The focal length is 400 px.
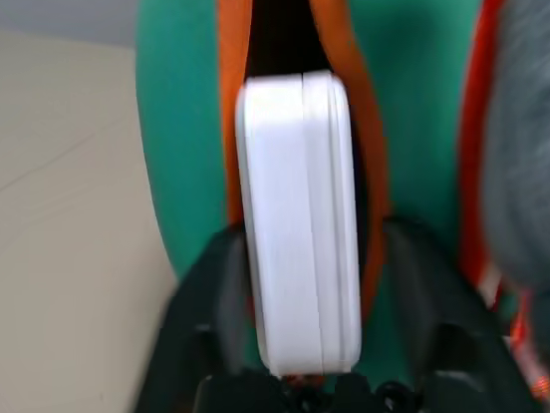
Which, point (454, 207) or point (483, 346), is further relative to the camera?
point (454, 207)

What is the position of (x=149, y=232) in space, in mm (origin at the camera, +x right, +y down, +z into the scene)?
(-101, 21, 319)

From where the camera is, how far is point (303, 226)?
0.103 meters

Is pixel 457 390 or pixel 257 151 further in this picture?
pixel 257 151

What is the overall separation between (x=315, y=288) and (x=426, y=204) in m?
0.038

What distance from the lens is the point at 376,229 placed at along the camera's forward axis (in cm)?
11.2

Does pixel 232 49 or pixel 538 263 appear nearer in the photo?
pixel 538 263

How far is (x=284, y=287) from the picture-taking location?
10.6 cm

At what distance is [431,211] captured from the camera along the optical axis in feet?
0.342

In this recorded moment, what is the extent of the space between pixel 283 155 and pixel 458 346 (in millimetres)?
58

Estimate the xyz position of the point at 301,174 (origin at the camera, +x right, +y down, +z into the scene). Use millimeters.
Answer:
(7, -8, 101)

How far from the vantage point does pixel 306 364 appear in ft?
0.364

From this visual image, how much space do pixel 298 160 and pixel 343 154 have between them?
0.038ft

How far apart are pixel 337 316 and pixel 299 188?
3.7cm

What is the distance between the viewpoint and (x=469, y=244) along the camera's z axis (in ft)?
0.327

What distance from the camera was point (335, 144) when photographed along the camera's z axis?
100 mm

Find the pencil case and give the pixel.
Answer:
(297, 217)

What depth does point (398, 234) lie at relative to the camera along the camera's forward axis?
0.101 meters
